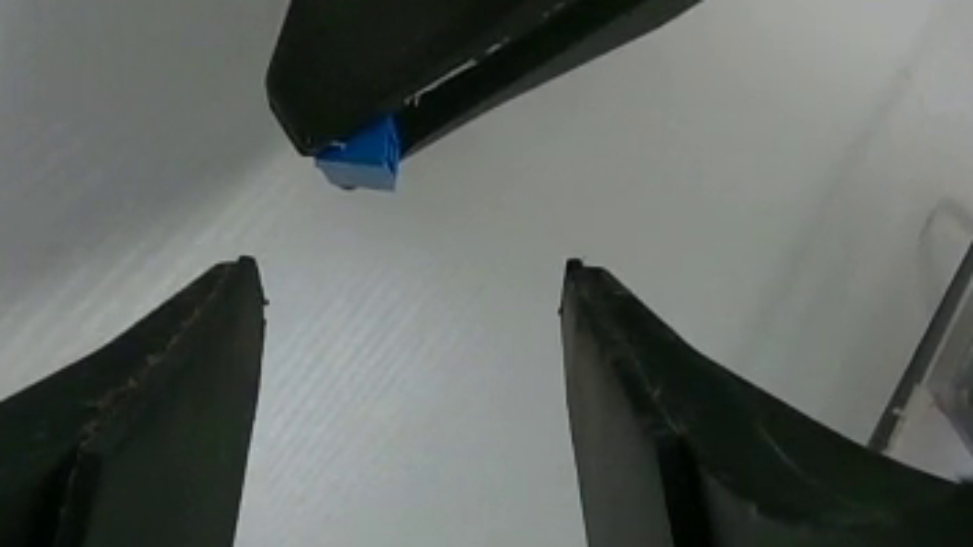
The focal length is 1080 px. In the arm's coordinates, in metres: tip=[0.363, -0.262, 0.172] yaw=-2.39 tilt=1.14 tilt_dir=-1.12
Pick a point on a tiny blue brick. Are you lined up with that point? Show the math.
Tiny blue brick: pixel (355, 163)
Where the gripper would land if it went straight down: (91, 325)
Offset right in the image ≈ -0.006 m (measured parallel to the ground, though from here the point appears right of the landing spot)
Offset up in the image ≈ 0.019 m
Image right, in the arm's axes = (cos(yaw), sin(yaw)) = (cos(-2.39), sin(-2.39)) = (-0.731, -0.683)
Image up, in the arm's axes = (-sin(yaw), cos(yaw)) = (0.683, -0.731)
Move = offset right × image right + offset up × image up = -0.006 × (-0.731, -0.683) + 0.019 × (0.683, -0.731) = (0.017, -0.010) m
Goal = tip + move = (0.363, -0.262) + (0.017, -0.010) = (0.380, -0.272) m
Distance to move = √(0.017² + (-0.010)²) = 0.01972 m
Lined up (within 0.02 m)? 0.01972 < 0.02, so yes
